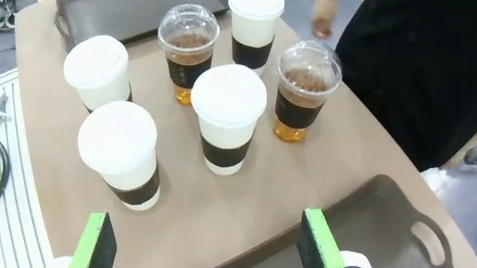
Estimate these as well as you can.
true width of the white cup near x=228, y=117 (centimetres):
7.0
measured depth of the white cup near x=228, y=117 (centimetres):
36.8
